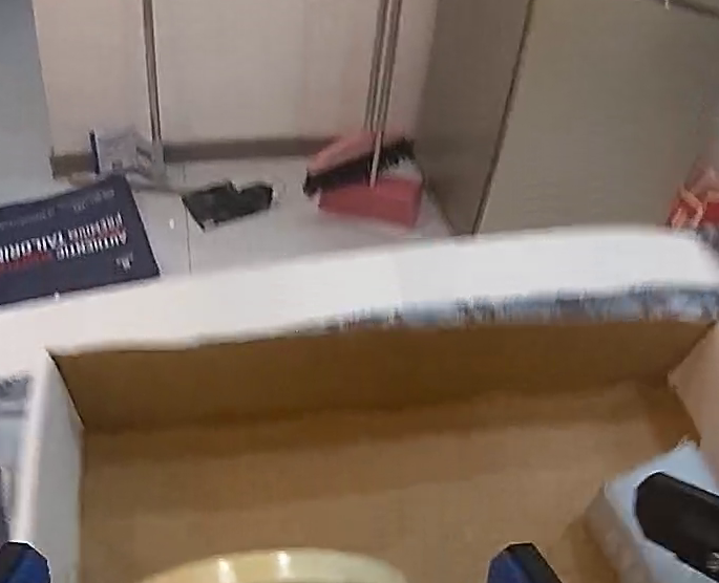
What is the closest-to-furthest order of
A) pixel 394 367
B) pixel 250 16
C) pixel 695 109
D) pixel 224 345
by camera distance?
pixel 224 345
pixel 394 367
pixel 695 109
pixel 250 16

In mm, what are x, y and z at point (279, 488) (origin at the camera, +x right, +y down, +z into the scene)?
(-23, 59, 187)

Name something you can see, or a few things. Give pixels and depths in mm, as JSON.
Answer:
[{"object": "shallow cardboard box", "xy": [376, 392], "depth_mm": 206}]

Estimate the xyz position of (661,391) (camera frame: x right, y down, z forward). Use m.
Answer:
(0.125, 0.037, 0.242)

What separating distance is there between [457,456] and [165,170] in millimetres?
1465

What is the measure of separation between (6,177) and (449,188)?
1.14 meters

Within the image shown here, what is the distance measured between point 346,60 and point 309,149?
0.881ft

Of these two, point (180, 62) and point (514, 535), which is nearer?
point (514, 535)

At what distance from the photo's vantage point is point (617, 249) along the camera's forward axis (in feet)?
1.09

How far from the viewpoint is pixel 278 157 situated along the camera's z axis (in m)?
1.66

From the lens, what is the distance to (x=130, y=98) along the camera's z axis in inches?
56.69

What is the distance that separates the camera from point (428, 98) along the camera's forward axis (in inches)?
61.80

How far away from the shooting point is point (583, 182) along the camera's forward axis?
1.34 metres

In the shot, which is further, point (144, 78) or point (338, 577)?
point (144, 78)

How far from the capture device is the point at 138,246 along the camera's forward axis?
135.5 cm

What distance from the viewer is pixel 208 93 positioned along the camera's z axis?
58.21 inches

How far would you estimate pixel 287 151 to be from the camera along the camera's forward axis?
1645 mm

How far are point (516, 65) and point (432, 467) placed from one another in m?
1.08
